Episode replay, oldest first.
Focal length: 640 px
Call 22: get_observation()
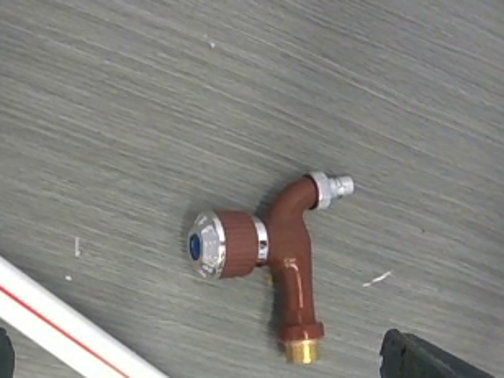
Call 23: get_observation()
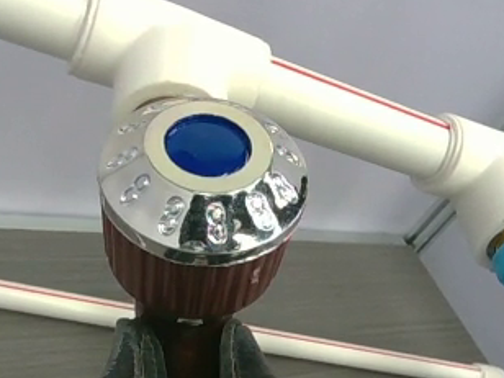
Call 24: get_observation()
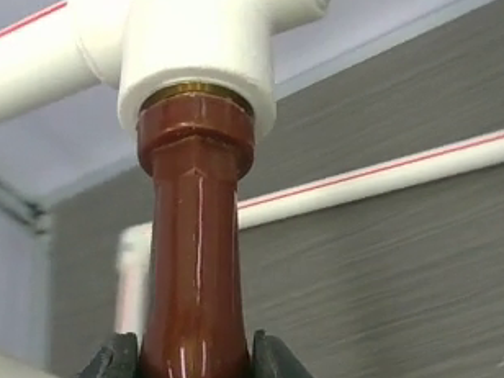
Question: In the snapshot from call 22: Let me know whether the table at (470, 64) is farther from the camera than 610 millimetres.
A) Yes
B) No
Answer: B)

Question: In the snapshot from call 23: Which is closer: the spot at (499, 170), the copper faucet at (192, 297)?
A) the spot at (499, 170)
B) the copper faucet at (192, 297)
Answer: B)

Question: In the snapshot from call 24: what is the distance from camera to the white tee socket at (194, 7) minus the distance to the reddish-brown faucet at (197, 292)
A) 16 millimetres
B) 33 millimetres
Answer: B)

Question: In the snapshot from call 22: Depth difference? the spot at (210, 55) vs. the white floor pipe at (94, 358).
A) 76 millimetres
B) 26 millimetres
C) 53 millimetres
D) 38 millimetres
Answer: A)

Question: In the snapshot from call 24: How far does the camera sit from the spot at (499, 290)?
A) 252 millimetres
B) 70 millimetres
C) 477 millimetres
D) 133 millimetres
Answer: C)

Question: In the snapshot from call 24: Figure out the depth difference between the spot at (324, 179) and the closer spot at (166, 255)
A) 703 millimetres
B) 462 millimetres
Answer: B)

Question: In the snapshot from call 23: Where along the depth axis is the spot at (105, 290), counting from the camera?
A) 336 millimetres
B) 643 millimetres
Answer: B)

